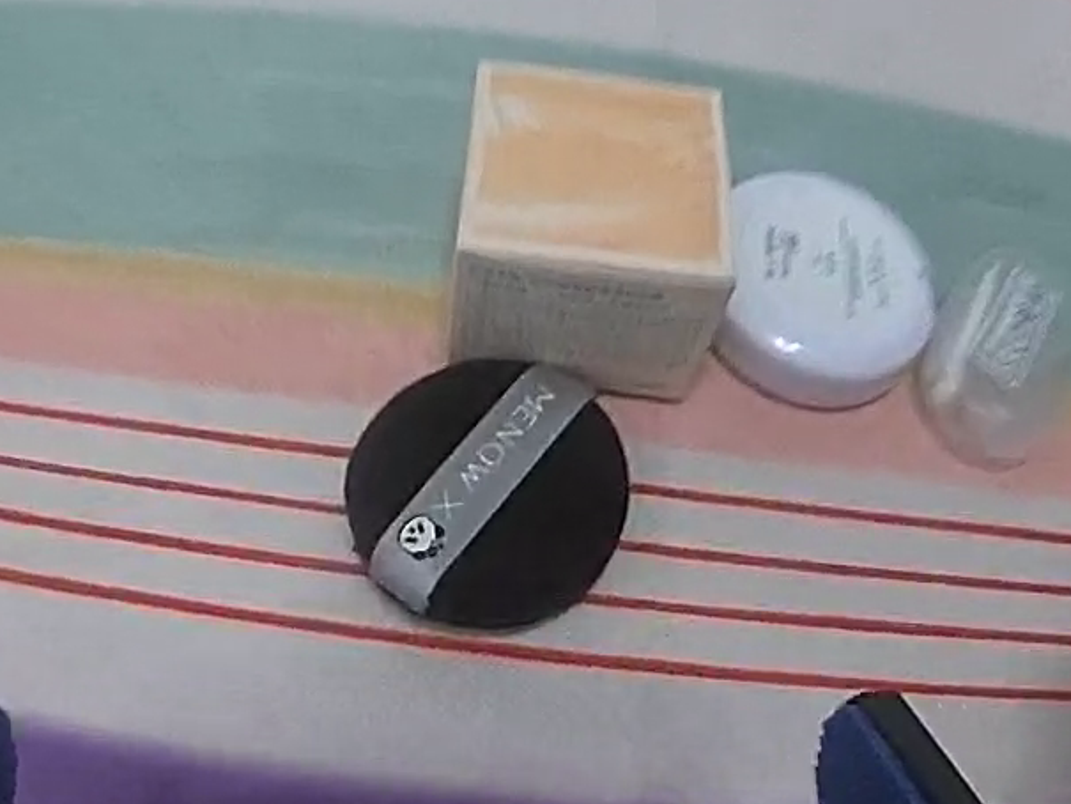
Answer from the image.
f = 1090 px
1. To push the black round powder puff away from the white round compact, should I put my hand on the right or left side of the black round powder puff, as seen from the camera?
Right.
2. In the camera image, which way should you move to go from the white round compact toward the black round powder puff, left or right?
Left.
